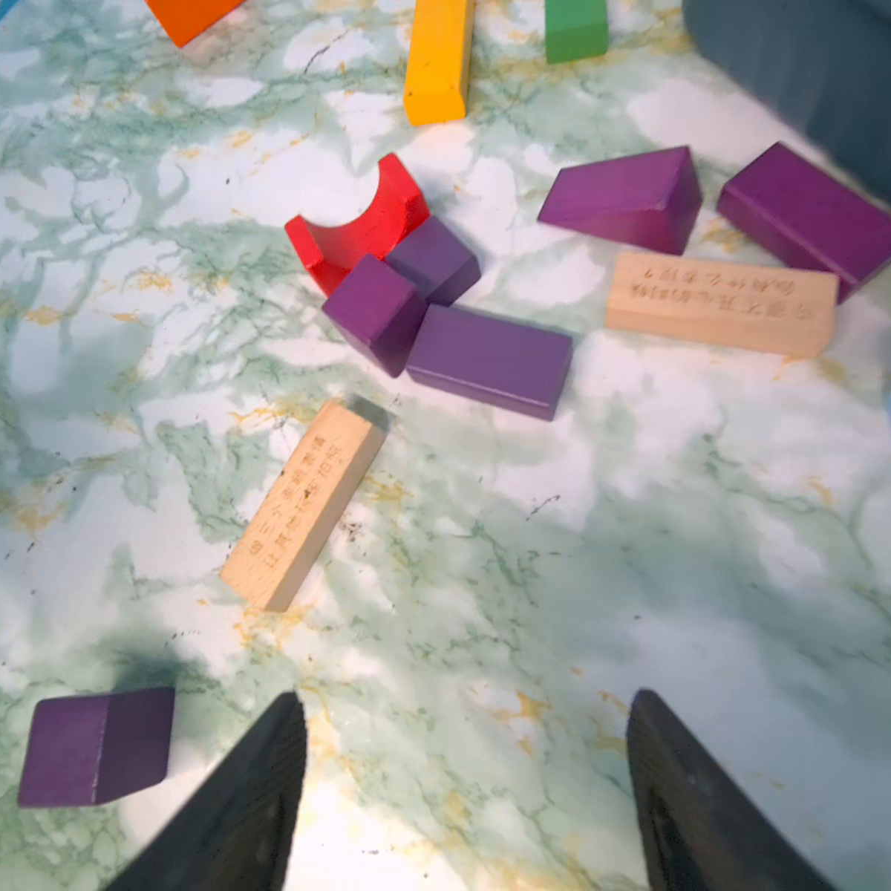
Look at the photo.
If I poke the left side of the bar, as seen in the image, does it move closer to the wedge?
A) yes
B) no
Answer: B
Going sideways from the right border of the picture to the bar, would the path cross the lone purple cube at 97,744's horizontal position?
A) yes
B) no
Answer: B
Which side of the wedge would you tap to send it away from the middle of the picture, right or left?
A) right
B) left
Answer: B
